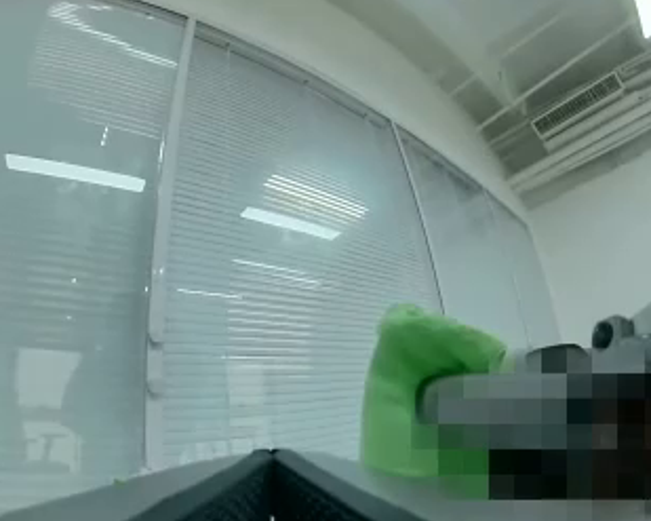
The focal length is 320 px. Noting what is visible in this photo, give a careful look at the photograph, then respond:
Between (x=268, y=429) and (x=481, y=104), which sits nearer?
(x=268, y=429)

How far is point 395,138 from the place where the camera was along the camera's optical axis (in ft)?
5.033

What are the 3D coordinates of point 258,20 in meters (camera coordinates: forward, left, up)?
(1.220, 0.252, 1.071)

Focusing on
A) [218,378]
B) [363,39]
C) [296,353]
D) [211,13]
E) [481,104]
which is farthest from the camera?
[481,104]

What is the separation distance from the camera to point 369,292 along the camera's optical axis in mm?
969

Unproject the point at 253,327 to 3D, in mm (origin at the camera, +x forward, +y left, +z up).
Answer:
(670, 155, -148)

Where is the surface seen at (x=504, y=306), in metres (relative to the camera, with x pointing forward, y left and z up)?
(1.654, -0.977, -0.233)

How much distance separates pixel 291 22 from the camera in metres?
1.400

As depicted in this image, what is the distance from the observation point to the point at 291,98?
3.713 ft

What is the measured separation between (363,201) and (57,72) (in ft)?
3.303

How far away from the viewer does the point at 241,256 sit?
72.3 cm

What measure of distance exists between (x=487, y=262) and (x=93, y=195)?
5.872 feet

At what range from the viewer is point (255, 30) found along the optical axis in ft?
3.826

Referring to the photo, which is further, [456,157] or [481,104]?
[481,104]

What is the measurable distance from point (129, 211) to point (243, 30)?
3.203 feet

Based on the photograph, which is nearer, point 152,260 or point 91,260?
point 91,260

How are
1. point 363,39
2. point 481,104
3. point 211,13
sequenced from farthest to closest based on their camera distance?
point 481,104
point 363,39
point 211,13

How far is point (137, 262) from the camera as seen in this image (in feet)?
1.849

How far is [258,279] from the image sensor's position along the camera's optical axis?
2.384ft

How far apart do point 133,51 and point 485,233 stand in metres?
1.918

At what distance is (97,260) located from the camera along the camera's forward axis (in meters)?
0.512

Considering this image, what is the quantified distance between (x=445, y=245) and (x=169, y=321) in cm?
121.6

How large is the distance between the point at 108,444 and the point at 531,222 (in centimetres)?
340.3
